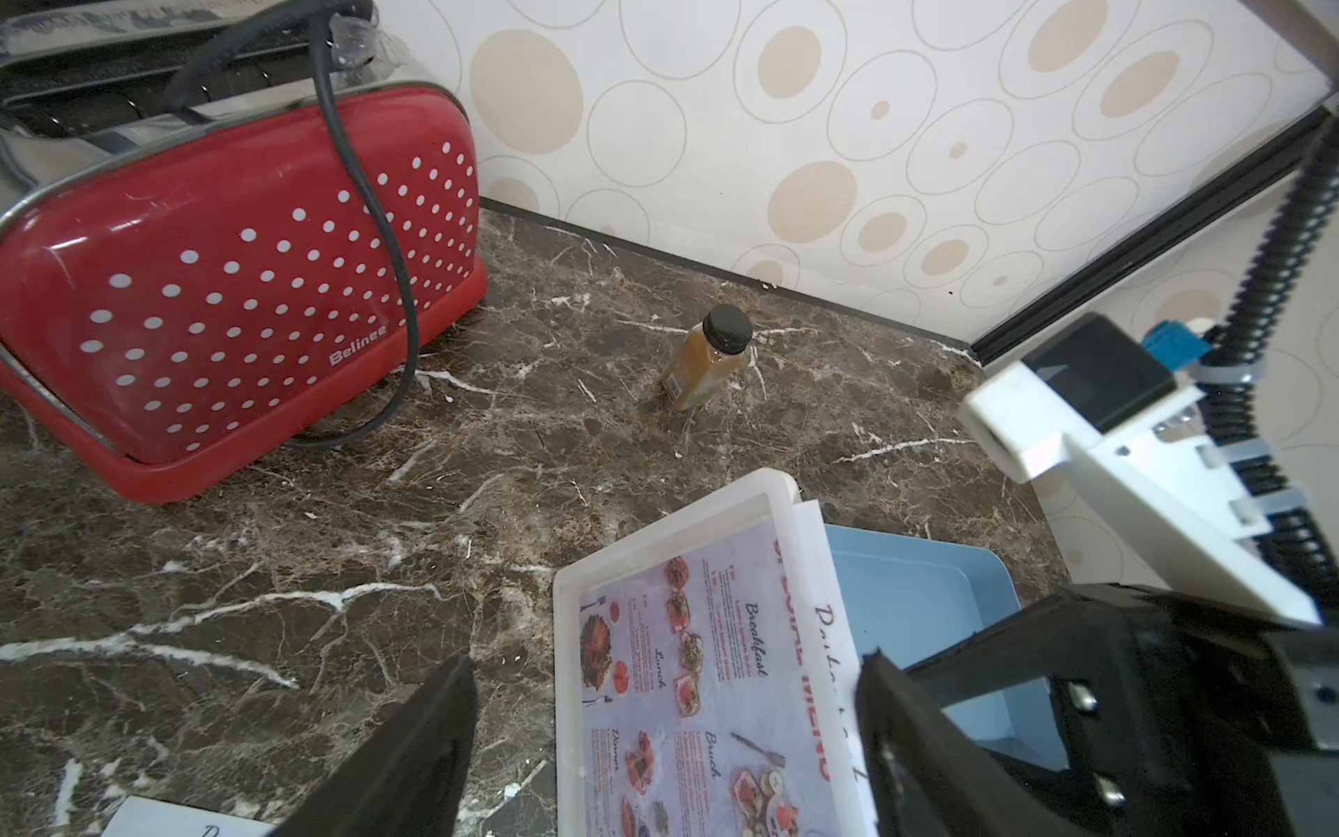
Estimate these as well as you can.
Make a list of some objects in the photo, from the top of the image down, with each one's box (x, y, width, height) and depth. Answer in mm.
red polka dot toaster: [0, 33, 487, 470]; 210 mm
spice bottle: [663, 304, 90, 107]; 400 mm
blue plastic tray: [826, 525, 241, 245]; 473 mm

